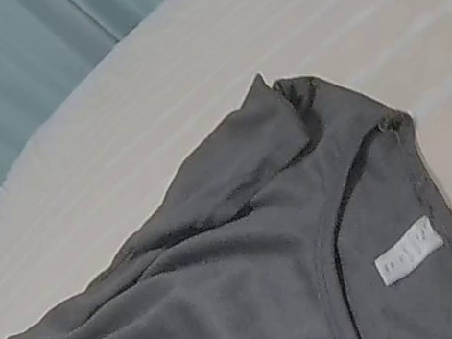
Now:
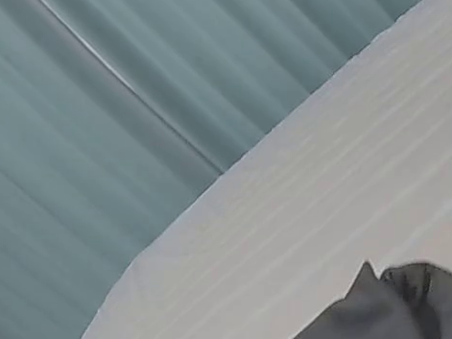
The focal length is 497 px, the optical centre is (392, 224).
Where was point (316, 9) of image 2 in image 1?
out of view
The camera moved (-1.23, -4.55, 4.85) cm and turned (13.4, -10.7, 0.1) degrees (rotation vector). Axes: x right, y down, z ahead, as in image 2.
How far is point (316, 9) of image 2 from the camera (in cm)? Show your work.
Same point in image 1: out of view, so can't triangulate
Depth by eye ≈ 148.2 cm
